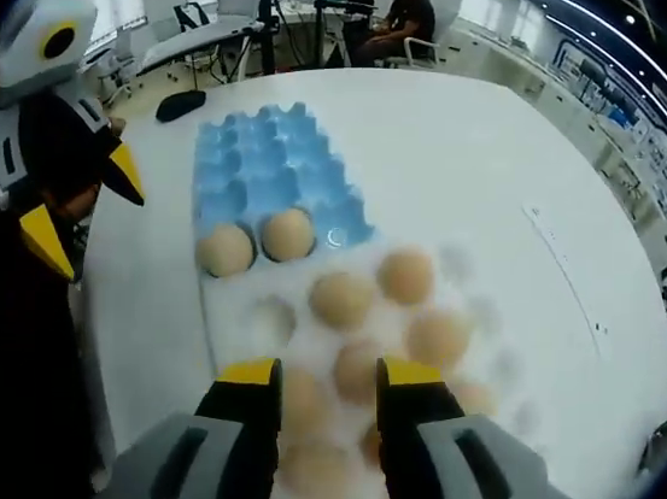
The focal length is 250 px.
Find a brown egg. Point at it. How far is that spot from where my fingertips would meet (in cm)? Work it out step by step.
Where the fingertips would meet: pixel (350, 344), depth ≈ 12.8 cm
Brown egg: pixel (341, 298), depth ≈ 15.8 cm
Forward = object depth - fingertip depth = 15.8 - 12.8 = 3.0 cm
Right of the fingertips ≈ -0.3 cm
Down from the fingertips ≈ -1.9 cm
Total distance = √(forward² + right² + down²) = √(3.0² + (-0.3)² + (-1.9)²) = 3.6 cm
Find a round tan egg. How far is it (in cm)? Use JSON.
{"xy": [223, 253], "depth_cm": 16.8}
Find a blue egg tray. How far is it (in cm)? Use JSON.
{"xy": [264, 165], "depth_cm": 24.8}
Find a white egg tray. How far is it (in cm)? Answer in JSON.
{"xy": [258, 313], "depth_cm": 16.1}
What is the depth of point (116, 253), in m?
0.209
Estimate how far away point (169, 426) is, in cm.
4.4
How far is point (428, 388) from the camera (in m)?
0.078
